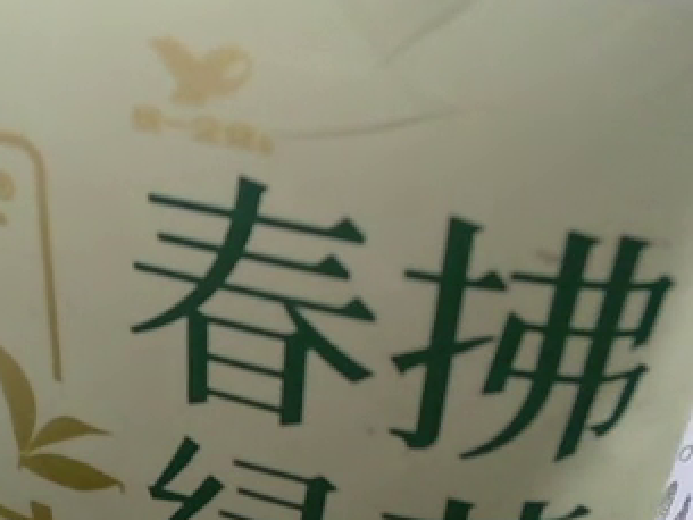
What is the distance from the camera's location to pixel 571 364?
5.5cm

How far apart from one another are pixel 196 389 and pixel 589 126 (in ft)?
0.087

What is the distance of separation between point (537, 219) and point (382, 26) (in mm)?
13

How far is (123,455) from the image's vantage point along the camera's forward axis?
56 mm

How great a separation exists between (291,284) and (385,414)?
0.010 metres

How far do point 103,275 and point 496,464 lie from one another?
0.090ft

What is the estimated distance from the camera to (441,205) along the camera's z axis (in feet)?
0.160

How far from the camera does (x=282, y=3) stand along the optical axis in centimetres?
4.5

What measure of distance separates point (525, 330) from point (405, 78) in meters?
0.017

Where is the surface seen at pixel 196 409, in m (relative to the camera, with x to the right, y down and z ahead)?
(-0.009, 0.009, 0.054)

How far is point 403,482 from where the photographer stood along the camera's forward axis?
5.6 cm

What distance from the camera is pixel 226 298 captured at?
51mm

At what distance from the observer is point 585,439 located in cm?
5.9

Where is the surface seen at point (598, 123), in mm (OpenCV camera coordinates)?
(13, -7, 48)

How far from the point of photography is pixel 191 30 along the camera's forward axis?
45 millimetres

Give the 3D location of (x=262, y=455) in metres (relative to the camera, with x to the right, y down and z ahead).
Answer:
(-0.005, 0.012, 0.055)

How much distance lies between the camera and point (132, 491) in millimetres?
57
